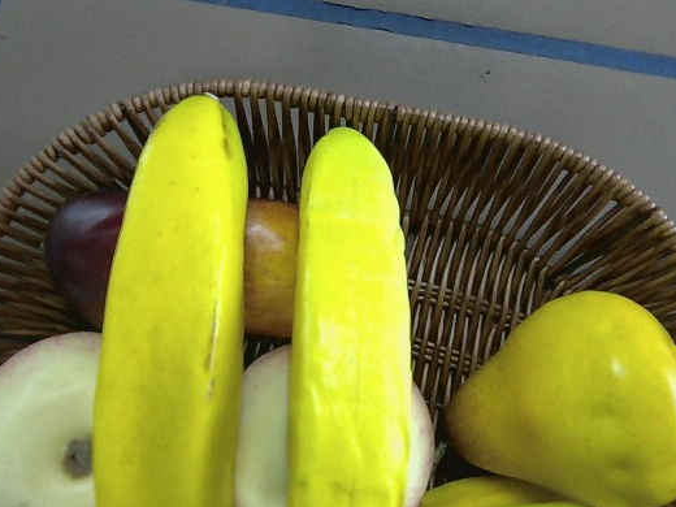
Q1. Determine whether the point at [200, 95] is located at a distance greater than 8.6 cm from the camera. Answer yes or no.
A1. yes

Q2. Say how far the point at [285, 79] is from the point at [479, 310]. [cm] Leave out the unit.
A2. 13.9

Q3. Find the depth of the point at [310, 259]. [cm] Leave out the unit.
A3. 17.9

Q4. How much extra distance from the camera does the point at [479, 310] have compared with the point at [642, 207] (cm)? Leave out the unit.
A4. 3.6

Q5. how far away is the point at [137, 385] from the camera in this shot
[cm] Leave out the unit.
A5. 16.9

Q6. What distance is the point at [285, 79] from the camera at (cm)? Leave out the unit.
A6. 28.4

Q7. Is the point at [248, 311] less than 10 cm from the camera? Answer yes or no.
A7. no

